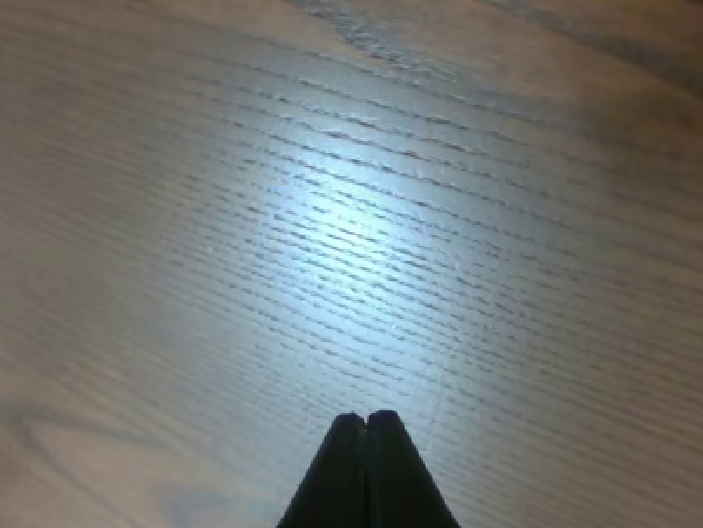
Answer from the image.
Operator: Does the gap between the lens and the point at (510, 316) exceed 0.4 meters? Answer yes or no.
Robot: No
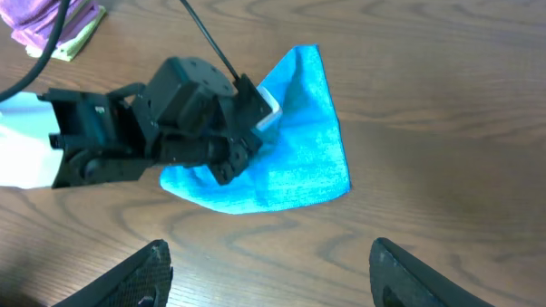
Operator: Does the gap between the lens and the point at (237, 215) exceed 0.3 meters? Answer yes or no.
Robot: Yes
